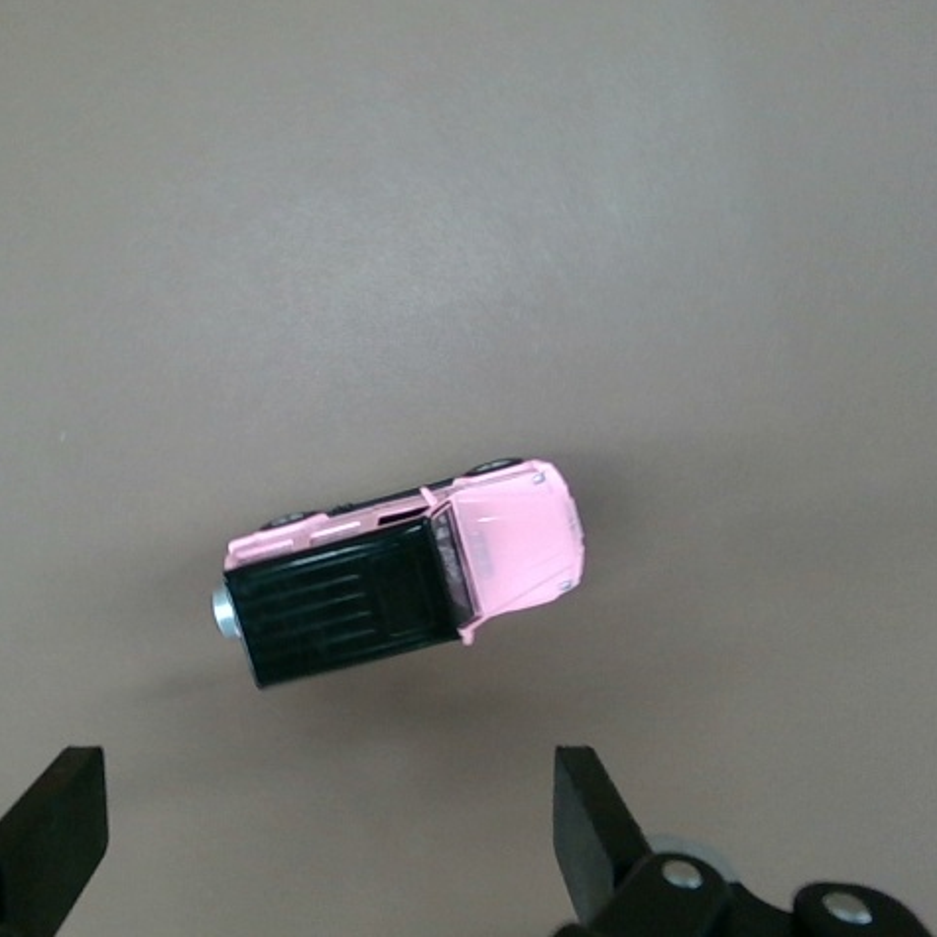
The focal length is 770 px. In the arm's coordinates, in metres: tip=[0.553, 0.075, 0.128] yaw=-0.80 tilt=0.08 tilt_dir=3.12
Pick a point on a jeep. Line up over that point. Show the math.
Jeep: pixel (408, 571)
Going straight down, the gripper lands at: (363, 624)
Error right in the image ≈ 0.015 m
Error up in the image ≈ 0.016 m
Image right, in the arm's axes = (cos(yaw), sin(yaw)) = (cos(-0.80), sin(-0.80)) = (0.697, -0.717)
Image up, in the arm's axes = (-sin(yaw), cos(yaw)) = (0.717, 0.697)
Move = error right · image right + error up · image up = 0.015 · (0.697, -0.717) + 0.016 · (0.717, 0.697) = (0.022, 0.000) m
New position = tip + move = (0.553, 0.075) + (0.022, 0.000) = (0.575, 0.075) m
Length of the move = √(0.022² + 0.000²) = 0.022 m
Lined up already (within 0.02 m)? 0.022 ≥ 0.02, so no
